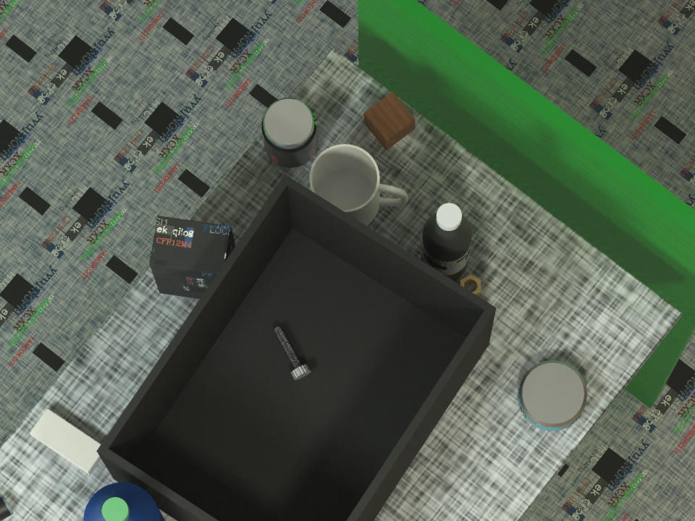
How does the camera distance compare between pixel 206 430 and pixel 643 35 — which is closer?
pixel 206 430

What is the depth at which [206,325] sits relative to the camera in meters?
3.41

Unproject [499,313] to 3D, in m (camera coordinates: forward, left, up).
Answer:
(3.537, -0.192, -0.067)

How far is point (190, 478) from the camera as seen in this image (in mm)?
3491

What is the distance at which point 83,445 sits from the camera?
137.04 inches

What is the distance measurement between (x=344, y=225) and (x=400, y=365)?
0.25 metres

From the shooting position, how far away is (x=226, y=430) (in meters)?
3.50

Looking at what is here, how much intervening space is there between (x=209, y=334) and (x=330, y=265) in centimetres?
19.4

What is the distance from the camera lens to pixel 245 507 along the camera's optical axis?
3.48 meters

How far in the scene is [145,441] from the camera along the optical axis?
3.48 meters

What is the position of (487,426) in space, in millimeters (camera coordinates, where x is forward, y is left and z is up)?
(3505, -175, -208)

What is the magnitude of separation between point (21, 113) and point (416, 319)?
4.114ft

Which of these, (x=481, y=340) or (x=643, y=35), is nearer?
(x=481, y=340)

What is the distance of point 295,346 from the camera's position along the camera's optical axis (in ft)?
11.57

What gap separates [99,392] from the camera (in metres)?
3.52

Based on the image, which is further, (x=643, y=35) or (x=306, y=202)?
(x=643, y=35)

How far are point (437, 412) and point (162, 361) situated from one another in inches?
13.93
